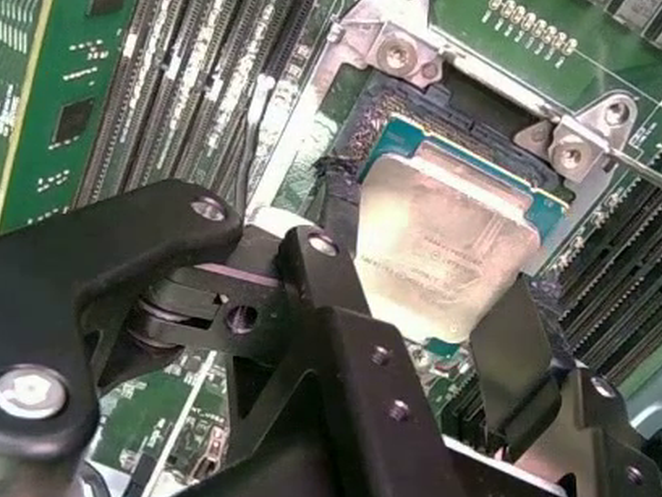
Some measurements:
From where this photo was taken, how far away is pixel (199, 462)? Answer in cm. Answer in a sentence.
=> It's roughly 20.8 cm from the lens.
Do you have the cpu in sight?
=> Yes.
